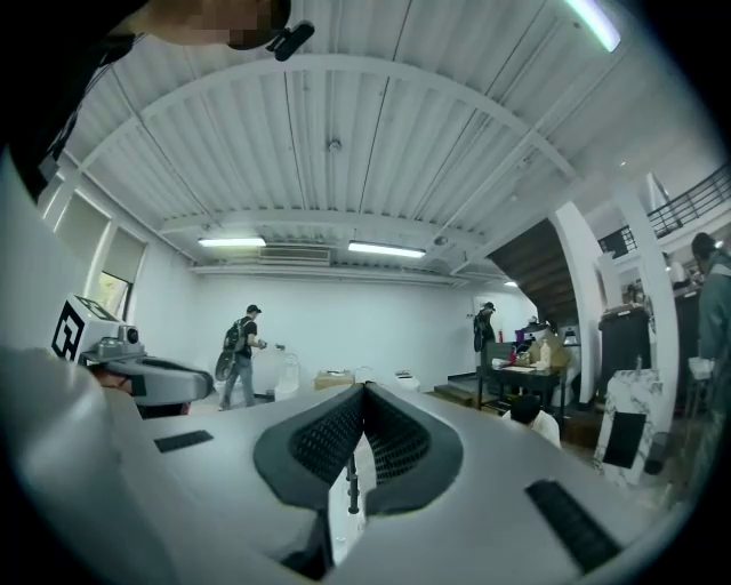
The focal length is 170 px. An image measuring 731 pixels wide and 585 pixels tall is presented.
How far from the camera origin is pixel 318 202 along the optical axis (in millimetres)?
1867

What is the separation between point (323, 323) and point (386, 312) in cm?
124.2

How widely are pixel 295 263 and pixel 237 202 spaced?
4.283ft

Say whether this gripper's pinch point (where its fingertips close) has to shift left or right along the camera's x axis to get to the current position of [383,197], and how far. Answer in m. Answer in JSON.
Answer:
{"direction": "right", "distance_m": 0.188}

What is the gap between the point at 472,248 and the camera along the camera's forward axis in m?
2.771

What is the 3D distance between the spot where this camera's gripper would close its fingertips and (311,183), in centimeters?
199.3

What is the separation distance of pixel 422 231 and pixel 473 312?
2802mm

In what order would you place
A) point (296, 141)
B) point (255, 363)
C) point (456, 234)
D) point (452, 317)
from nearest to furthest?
point (296, 141) < point (456, 234) < point (255, 363) < point (452, 317)

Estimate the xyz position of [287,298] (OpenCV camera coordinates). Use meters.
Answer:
(-1.523, 0.117, 3.104)

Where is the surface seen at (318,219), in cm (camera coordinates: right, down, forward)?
(-59.2, -87.6, 194.1)

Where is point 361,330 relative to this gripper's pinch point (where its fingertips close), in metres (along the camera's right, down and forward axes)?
(-0.103, 0.675, 3.126)

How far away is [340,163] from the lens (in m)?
1.389

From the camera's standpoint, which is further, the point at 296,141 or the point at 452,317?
the point at 452,317

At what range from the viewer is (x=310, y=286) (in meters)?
3.242

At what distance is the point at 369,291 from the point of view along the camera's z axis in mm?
3433

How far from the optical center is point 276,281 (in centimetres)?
314.0

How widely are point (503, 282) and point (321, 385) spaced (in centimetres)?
462.8

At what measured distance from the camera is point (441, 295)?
3.738 meters

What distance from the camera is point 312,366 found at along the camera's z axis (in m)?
2.916

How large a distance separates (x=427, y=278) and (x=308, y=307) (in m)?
2.365

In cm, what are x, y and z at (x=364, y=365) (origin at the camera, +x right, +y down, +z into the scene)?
(-4.4, 136.4, 309.7)

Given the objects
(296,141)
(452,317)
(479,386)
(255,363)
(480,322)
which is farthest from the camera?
(452,317)

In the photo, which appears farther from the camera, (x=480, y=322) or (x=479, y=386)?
(x=480, y=322)

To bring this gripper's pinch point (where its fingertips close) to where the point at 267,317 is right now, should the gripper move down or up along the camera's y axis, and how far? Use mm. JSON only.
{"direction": "down", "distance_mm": 405}

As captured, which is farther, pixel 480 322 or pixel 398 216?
pixel 480 322

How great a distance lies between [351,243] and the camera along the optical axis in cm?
217.2

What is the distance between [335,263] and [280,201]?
1822mm
